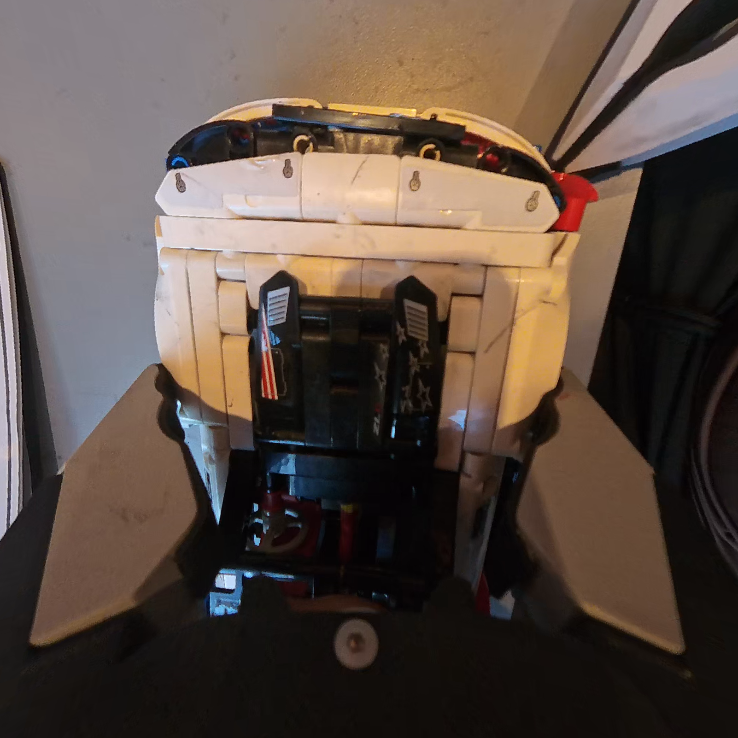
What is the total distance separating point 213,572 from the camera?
0.072m

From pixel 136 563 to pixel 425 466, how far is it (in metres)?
0.076

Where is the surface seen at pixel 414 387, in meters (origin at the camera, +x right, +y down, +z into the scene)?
(0.012, 0.005, 0.100)

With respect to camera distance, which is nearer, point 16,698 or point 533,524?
point 16,698

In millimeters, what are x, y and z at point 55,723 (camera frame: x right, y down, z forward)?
(-39, 44, 43)

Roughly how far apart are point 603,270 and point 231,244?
14.3cm

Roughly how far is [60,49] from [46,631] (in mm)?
204

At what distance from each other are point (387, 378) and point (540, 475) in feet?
0.142

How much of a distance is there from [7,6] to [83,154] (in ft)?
0.174

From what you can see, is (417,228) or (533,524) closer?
(533,524)

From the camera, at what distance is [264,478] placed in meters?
0.117

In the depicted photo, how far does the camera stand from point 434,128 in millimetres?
96

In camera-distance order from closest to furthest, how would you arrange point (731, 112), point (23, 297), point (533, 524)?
point (533, 524)
point (731, 112)
point (23, 297)

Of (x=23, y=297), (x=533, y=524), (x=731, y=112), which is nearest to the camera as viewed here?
(x=533, y=524)

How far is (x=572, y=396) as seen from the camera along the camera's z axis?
10.5 cm

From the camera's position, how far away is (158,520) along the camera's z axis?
0.068 m

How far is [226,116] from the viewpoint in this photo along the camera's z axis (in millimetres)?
101

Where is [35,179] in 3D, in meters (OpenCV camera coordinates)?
(-0.148, -0.083, 0.164)

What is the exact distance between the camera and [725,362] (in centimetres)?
21.1

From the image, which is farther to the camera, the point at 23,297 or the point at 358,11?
the point at 23,297

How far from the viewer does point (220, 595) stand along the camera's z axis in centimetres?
11.1

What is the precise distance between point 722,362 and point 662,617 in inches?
8.73

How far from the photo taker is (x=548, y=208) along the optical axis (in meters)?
0.093
